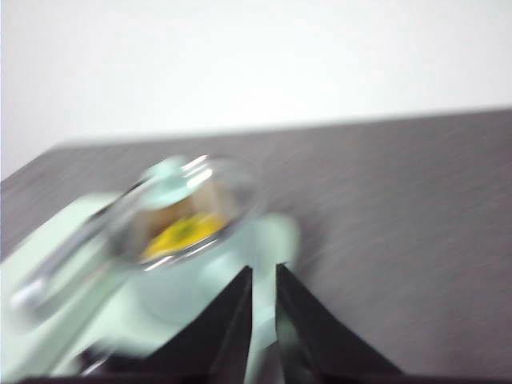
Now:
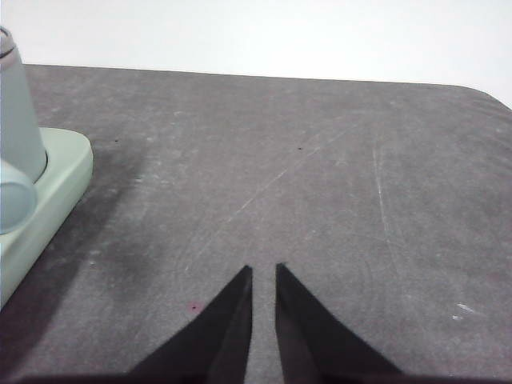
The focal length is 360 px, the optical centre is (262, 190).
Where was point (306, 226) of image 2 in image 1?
[488, 301]
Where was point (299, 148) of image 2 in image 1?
[475, 207]
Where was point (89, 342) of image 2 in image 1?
out of view
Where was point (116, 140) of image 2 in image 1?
[305, 205]
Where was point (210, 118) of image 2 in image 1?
[380, 174]
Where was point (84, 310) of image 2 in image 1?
hidden
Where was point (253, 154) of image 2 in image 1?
[426, 216]
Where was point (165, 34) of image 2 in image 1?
[332, 92]
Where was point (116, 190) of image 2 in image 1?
[313, 256]
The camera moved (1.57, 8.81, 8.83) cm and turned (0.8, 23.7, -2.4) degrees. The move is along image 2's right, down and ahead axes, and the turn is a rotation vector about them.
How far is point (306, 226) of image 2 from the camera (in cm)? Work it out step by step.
Match in image 1: (488, 301)
Lens distortion: small
Corrected for the turn = (488, 301) rotated by (-0.8, -23.7, 2.4) degrees = (312, 296)
Shift in y = 296 - 226 = 70 px
Pixels from centre = 296 - 190 = 106 px
Depth = (focal length * move down - pixels from centre * move ahead) / shift = (360 * 8.81 - 106 * 8.83) / 70 = (3171.6 - 935.98) / 70 = 2235.62 / 70 = 31.9 cm
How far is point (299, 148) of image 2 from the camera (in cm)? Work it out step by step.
Match in image 1: (475, 207)
Lens distortion: small
Corrected for the turn = (475, 207) rotated by (-0.8, -23.7, 2.4) degrees = (305, 214)
Shift in y = 214 - 148 = 66 px
Pixels from centre = 214 - 190 = 24 px
Depth = (focal length * move down - pixels from centre * move ahead) / shift = (360 * 8.81 - 24 * 8.83) / 66 = (3171.6 - 211.92) / 66 = 2959.68 / 66 = 44.8 cm
